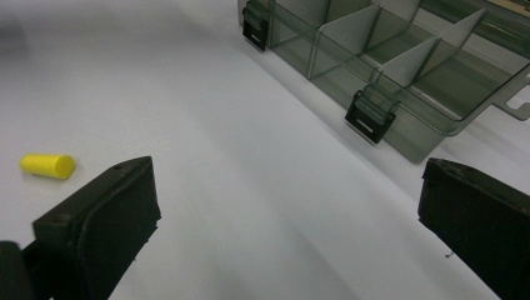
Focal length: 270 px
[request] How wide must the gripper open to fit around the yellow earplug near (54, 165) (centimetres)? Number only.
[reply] 1.1
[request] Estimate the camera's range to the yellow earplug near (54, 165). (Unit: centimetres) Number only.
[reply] 13.9
